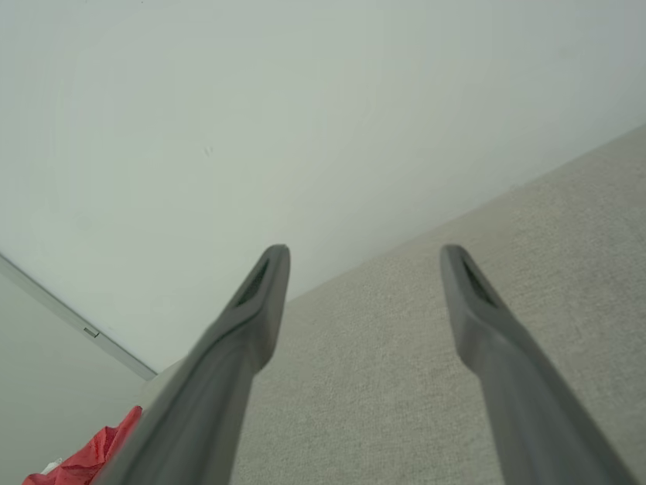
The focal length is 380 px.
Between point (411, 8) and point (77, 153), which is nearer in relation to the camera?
point (411, 8)

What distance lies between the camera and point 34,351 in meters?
0.946

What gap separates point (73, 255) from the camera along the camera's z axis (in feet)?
3.018

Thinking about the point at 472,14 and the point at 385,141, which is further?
the point at 385,141

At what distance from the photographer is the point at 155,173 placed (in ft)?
2.442

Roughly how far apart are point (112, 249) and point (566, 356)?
903mm

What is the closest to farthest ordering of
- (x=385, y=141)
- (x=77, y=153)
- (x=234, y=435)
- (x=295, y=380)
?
(x=234, y=435) < (x=295, y=380) < (x=385, y=141) < (x=77, y=153)

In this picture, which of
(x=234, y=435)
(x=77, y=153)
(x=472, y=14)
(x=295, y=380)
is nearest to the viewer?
(x=234, y=435)

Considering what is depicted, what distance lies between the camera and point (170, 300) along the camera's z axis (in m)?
0.934

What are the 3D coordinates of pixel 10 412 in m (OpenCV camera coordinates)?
(-0.681, 0.371, 0.863)

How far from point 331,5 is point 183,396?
22.94 inches

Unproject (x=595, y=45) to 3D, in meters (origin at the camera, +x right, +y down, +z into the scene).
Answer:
(0.371, -0.270, 0.469)

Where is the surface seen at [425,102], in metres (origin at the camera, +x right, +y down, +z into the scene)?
(0.155, -0.214, 0.561)

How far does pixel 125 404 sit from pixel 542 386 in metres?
1.195

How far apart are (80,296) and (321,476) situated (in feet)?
3.080

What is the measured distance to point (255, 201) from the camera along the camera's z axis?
2.380 ft

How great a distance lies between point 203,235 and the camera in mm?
799

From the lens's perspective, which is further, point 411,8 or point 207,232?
point 207,232

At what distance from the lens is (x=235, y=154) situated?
68.3 cm

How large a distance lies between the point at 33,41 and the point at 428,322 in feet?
2.574

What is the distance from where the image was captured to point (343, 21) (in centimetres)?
53.1

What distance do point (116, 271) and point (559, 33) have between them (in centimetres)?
97.9

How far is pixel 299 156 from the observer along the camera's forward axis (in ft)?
2.153
